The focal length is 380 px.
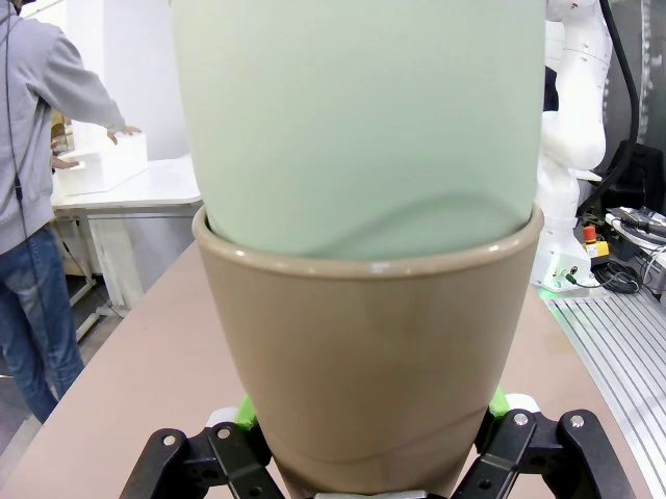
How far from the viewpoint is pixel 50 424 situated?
0.288 meters

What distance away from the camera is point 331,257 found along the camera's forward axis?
0.208 ft

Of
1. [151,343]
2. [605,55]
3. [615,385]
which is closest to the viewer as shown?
[151,343]

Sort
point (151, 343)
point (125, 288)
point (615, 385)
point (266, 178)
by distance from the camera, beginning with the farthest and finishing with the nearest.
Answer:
point (125, 288), point (615, 385), point (151, 343), point (266, 178)

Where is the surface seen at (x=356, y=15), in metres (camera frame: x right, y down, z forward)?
(0.003, -0.034, 0.046)

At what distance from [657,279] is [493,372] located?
104.9 centimetres

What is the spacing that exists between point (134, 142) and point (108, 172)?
220 millimetres

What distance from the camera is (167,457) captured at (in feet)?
0.260

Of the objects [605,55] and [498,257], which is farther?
[605,55]

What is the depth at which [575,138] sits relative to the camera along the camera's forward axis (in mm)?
620

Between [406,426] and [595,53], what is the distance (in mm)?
857

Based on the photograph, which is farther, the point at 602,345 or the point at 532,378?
the point at 602,345

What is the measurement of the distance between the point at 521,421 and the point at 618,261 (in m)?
1.107

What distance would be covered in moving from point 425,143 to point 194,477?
99 millimetres

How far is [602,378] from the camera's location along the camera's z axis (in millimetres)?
523

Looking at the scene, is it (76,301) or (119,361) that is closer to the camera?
(119,361)

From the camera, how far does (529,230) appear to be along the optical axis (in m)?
0.067

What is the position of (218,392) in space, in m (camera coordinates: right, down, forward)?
(-0.121, 0.142, 0.362)

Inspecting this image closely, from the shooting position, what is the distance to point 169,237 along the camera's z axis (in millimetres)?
2328

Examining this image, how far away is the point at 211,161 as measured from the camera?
0.211ft

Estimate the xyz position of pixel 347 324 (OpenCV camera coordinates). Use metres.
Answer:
(0.002, 0.012, 0.064)

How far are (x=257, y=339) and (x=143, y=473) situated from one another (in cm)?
4.8

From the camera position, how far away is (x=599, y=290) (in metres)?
0.775
